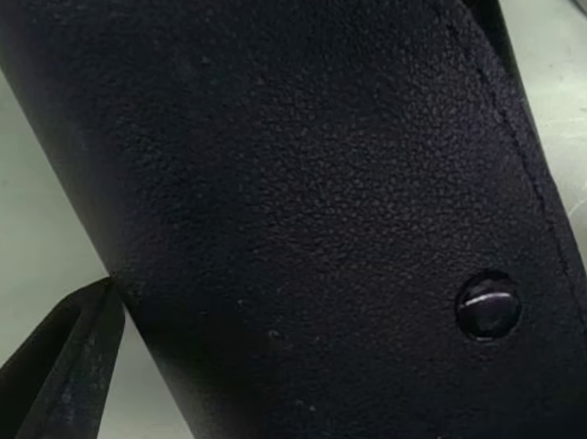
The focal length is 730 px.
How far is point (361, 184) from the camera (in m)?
0.097
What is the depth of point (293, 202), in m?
0.096
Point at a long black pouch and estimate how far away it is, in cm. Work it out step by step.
Location: (335, 288)
Opposite edges: (152, 355), (541, 149)
Apparent size = √((541 - 152)² + (355 - 149)²) = 440 px
Actual size ≈ 6.4 cm
Depth = focal length · actual size / apparent size = 730 · 6.4 / 440 = 10.6 cm
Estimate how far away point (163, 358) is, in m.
0.109
